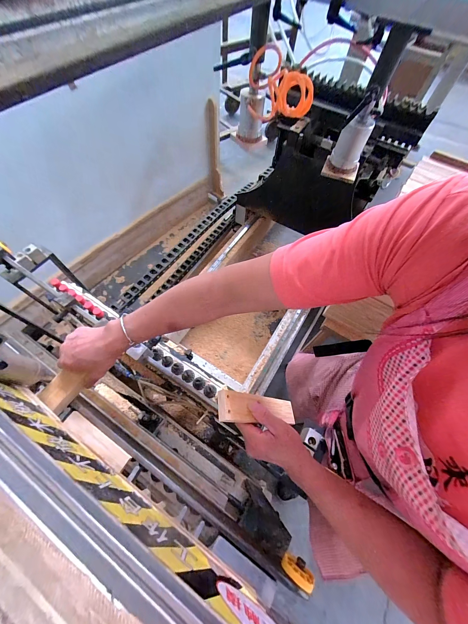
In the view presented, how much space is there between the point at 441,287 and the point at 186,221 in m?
1.880

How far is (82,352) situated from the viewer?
37.4 centimetres

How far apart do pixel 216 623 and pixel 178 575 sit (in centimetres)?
4.5

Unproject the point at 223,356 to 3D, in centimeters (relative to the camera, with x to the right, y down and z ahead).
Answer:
(-6.3, 27.0, 143.5)

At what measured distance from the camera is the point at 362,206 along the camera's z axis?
1.330m

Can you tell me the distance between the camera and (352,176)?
2.178 feet

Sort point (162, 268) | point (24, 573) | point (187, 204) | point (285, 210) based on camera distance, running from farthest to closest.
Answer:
1. point (187, 204)
2. point (285, 210)
3. point (162, 268)
4. point (24, 573)

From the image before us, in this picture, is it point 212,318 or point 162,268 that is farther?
point 162,268

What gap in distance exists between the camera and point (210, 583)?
0.230 m

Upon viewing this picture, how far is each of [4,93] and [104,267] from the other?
5.237 feet

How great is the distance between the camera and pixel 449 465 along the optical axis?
206mm

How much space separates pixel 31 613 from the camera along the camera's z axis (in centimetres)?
13.9

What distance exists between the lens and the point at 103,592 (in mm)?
151

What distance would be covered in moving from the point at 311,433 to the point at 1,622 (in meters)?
0.420

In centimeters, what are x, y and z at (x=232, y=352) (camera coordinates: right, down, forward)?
(-0.8, 24.9, 145.4)

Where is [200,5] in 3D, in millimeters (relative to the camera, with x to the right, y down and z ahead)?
(-36, -336, 257)

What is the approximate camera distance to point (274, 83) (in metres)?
0.652

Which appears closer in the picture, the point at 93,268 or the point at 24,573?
the point at 24,573

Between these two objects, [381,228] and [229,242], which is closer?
[381,228]

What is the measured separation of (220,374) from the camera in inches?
52.01

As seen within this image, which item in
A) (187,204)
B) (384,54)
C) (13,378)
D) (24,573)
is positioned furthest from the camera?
(187,204)

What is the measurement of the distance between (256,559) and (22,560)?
0.316 m

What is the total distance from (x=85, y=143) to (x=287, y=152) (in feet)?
3.254
